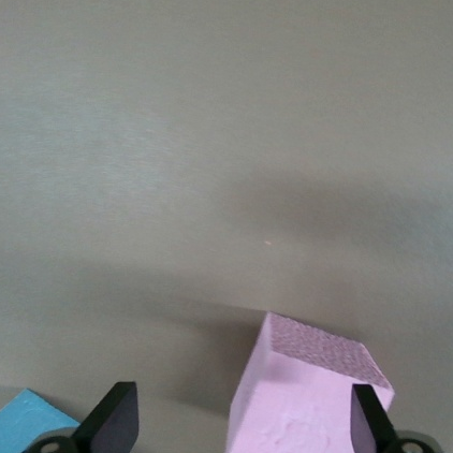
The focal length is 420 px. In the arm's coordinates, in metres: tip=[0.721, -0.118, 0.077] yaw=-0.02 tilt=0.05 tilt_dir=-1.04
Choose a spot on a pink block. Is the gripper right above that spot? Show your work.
Pink block: pixel (289, 424)
Where the gripper would land: (246, 372)
Error right in the image ≈ 0.019 m
Error up in the image ≈ -0.019 m
Image right, in the arm's axes = (cos(yaw), sin(yaw)) = (cos(-0.02), sin(-0.02)) = (1.000, -0.020)
Image up, in the arm's axes = (-sin(yaw), cos(yaw)) = (0.020, 1.000)
Move = error right × image right + error up × image up = 0.019 × (1.000, -0.020) + (-0.019) × (0.020, 1.000) = (0.019, -0.019) m
Target = tip + move = (0.721, -0.118) + (0.019, -0.019) = (0.740, -0.137) m
Distance to move = √(0.019² + (-0.019)²) = 0.027 m
Lined up (within 0.02 m)? 0.027 ≥ 0.02, so no
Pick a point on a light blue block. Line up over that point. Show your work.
Light blue block: pixel (28, 415)
Where the gripper would land: (246, 372)
Error right in the image ≈ -0.123 m
Error up in the image ≈ -0.033 m
Image right, in the arm's axes = (cos(yaw), sin(yaw)) = (cos(-0.02), sin(-0.02)) = (1.000, -0.020)
Image up, in the arm's axes = (-sin(yaw), cos(yaw)) = (0.020, 1.000)
Move = error right × image right + error up × image up = -0.123 × (1.000, -0.020) + (-0.033) × (0.020, 1.000) = (-0.124, -0.031) m
Target = tip + move = (0.721, -0.118) + (-0.124, -0.031) = (0.597, -0.149) m
Distance to move = √((-0.124)² + (-0.031)²) = 0.128 m
Lined up to begin with (within 0.02 m)? 0.128 ≥ 0.02, so no
